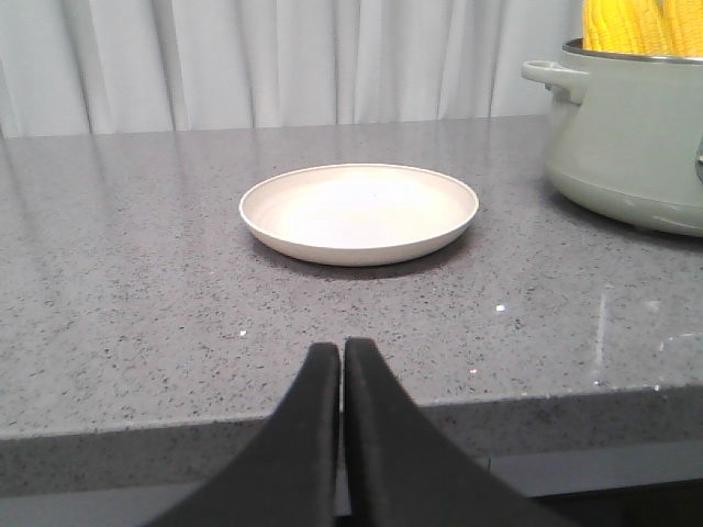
- Taking 20 centimetres as the threshold, is the surface at x=299, y=355 beyond it from the camera?
= Yes.
- Is the distance from the camera to the surface at x=513, y=34 smaller than the distance from the camera to the surface at x=405, y=230?
= No.
- I want to know how far the surface at x=557, y=266 is from the camera. Measure in cm. Leave out the unit.
= 39.7
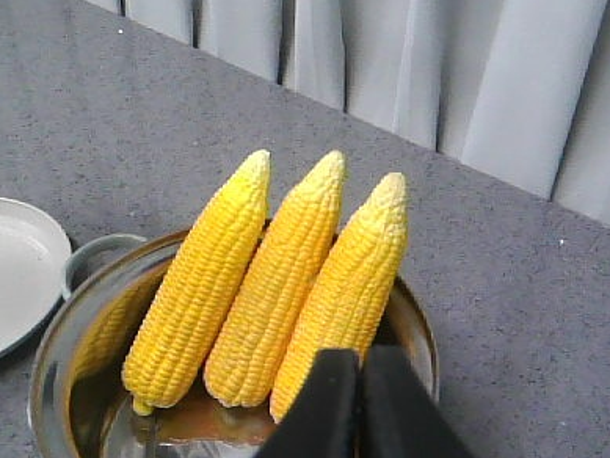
- Taking 150 centimetres as the threshold, is the surface at x=339, y=2 beyond it from the camera?
= No.
- Is the distance from the camera to the surface at x=560, y=425 smaller than the distance from the camera to the surface at x=425, y=237?
= Yes.
- I want to know how far the surface at x=397, y=90 is from the camera. Measure in cm. Leave out the unit.
= 81.1
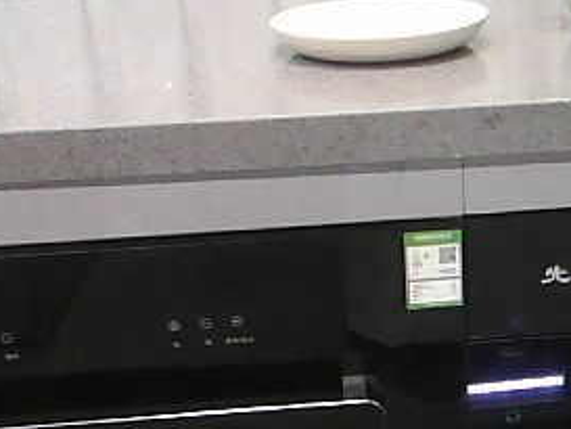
- Taking 120 centimetres as the threshold, is the surface at x=293, y=356 beyond it from the camera?
= No.
- Is the distance from the camera to the surface at x=287, y=132 smaller than the distance from the camera to the surface at x=463, y=49?
= Yes.
- I want to know how far the surface at x=214, y=147 is from the camera. Measure in cm. Leave out the unit.
= 76.3
